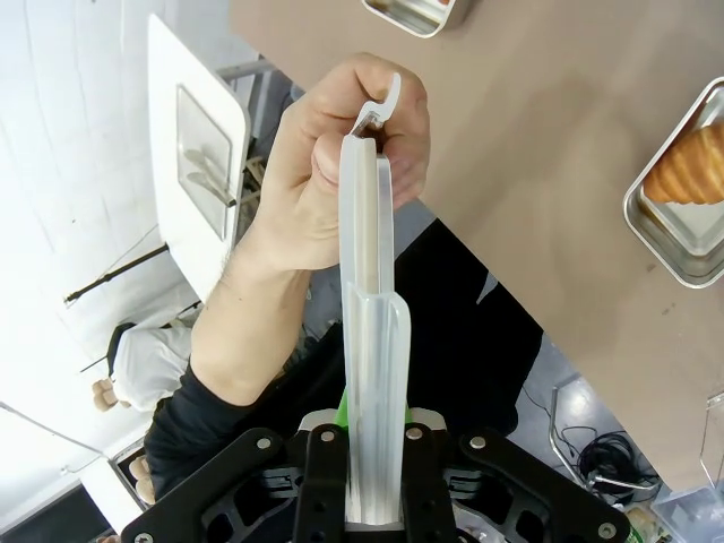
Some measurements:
1. Depth to the translucent white lid at 368,341, please.
9.9 cm
2. The point at 552,87 — depth?
37.2 cm
3. Please verify whether the lens is less than 100 cm from the point at 77,306. (Y/N)
N
4. What's the range from the camera to the point at 575,327?
49.3 cm
5. I want to know how far the point at 673,178 is from the camera.
29.3 cm
